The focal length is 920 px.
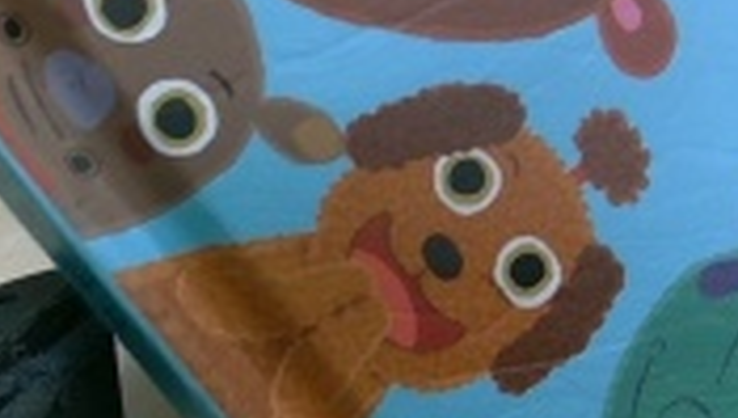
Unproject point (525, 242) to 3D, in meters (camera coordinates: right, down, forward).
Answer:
(0.013, 0.003, 0.074)

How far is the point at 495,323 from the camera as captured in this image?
75mm

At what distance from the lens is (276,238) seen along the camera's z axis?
0.266 feet

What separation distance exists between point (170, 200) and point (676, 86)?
44 millimetres

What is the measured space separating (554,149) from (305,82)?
2.2 centimetres

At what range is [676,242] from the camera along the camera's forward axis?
7.6 cm

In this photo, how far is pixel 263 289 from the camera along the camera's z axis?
82 mm

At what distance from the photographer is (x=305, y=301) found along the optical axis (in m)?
0.082

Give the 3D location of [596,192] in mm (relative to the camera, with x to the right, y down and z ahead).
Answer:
(19, -1, 75)

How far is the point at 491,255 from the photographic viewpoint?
74mm

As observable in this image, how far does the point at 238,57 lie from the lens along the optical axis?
79mm

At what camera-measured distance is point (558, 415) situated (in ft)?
0.259

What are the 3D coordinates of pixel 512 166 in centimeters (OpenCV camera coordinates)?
(1.2, -0.3, 7.4)

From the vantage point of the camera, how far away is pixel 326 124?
0.080m
